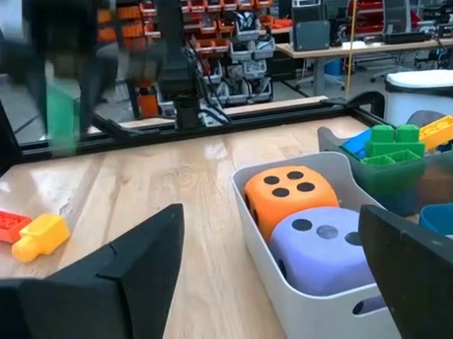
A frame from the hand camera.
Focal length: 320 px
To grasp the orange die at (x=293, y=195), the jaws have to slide right.
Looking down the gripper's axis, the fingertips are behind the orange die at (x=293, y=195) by 17.3 centimeters.
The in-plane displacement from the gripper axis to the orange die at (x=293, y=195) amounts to 3.6 centimeters right and 7.7 centimeters down.
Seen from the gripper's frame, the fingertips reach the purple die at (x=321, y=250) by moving 4.5 centimeters right, 8.4 centimeters down and 9.7 centimeters forward.
